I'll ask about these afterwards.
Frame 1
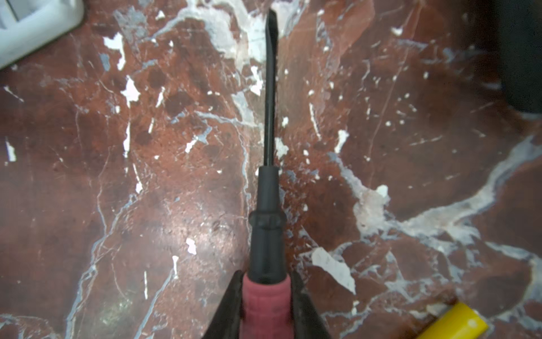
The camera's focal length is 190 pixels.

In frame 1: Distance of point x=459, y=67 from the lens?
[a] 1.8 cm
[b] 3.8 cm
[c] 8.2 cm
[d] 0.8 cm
c
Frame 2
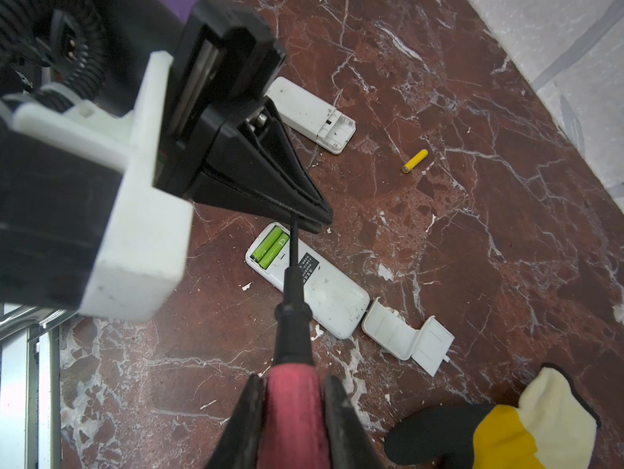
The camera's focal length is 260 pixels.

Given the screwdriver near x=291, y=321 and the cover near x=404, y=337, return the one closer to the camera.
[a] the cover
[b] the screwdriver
b
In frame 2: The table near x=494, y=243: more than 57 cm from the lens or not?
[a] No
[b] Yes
a
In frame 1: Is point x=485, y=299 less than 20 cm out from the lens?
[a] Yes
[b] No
a
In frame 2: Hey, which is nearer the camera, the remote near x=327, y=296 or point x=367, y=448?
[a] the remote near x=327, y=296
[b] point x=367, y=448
b
